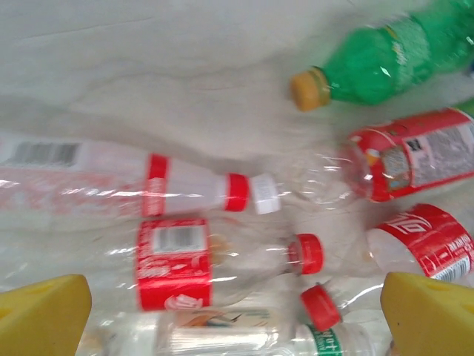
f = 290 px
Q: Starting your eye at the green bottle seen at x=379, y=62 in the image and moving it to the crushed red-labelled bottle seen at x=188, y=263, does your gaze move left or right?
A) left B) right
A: A
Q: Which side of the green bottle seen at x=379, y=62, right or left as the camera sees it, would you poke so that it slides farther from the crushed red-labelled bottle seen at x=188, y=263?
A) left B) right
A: A
